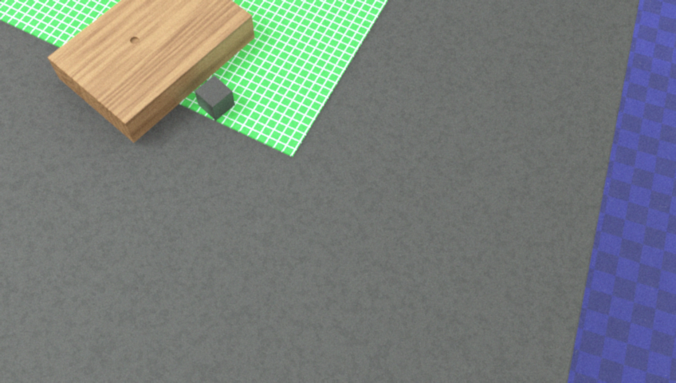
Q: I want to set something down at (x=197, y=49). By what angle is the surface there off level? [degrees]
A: 0 degrees.
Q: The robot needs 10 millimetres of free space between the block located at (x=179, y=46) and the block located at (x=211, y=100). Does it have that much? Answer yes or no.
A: Yes.
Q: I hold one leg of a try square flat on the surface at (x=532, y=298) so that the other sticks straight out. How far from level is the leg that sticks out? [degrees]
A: 90 degrees.
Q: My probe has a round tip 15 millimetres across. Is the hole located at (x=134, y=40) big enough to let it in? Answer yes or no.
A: No.
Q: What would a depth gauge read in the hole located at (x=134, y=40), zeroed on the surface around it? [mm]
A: 4 millimetres.
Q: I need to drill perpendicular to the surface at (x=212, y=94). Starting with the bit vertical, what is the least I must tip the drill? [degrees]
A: 0 degrees.
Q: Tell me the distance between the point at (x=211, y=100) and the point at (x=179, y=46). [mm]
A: 70 millimetres.
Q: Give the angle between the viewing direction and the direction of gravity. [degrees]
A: 25 degrees.
